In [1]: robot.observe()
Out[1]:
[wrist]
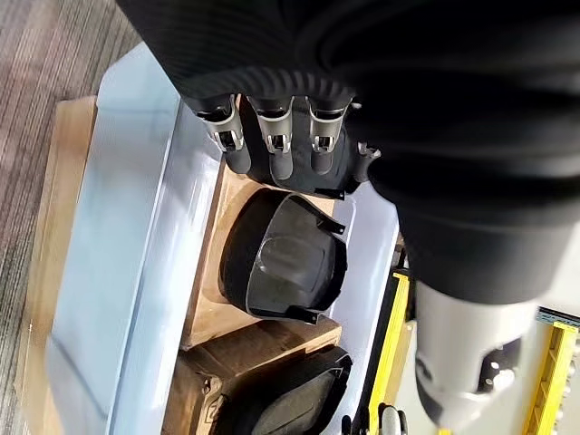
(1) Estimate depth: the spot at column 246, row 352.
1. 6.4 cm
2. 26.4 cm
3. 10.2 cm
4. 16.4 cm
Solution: 2
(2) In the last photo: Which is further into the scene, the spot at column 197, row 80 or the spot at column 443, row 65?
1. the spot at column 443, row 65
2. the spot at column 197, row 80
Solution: 2
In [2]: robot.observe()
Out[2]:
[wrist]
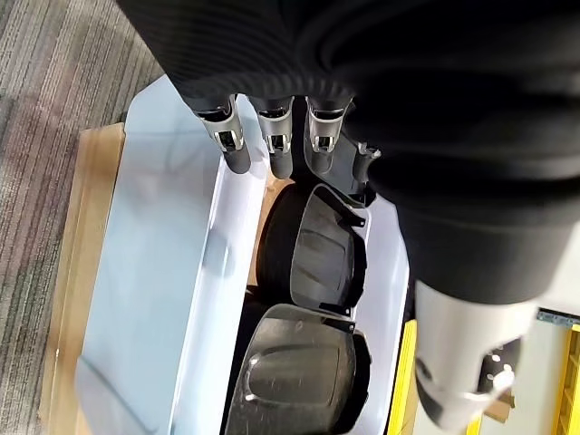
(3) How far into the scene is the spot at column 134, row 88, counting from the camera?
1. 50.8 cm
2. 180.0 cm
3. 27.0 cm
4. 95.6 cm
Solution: 1
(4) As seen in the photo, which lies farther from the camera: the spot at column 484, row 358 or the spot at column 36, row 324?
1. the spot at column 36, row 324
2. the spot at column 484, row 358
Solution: 1
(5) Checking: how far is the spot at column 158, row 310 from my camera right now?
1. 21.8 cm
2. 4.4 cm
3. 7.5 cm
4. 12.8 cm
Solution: 1
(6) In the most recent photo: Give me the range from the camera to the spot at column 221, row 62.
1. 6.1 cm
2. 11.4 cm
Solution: 1
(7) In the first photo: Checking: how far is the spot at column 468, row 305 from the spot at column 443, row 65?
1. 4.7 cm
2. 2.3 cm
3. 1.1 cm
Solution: 1
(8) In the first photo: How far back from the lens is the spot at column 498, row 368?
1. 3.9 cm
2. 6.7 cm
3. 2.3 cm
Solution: 2
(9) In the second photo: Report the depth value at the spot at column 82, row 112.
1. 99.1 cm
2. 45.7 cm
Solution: 2
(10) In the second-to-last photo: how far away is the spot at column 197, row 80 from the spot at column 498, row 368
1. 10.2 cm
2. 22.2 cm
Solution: 1
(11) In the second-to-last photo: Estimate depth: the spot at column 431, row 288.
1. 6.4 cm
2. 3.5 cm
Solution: 1
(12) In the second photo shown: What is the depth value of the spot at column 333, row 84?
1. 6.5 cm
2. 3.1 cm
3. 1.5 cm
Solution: 1
